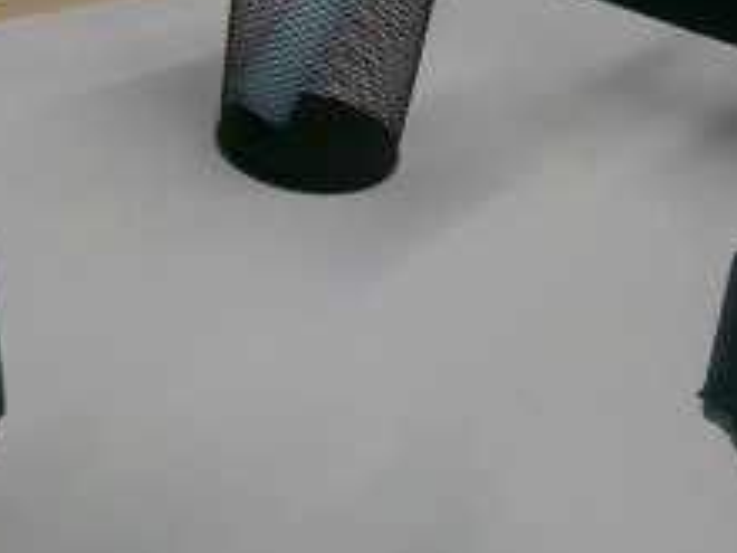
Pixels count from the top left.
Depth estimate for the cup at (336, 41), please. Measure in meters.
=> 0.261
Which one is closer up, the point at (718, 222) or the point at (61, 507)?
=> point at (61, 507)
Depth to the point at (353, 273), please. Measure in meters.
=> 0.267
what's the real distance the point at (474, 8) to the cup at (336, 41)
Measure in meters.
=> 0.306
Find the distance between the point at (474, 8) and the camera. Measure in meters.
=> 0.532
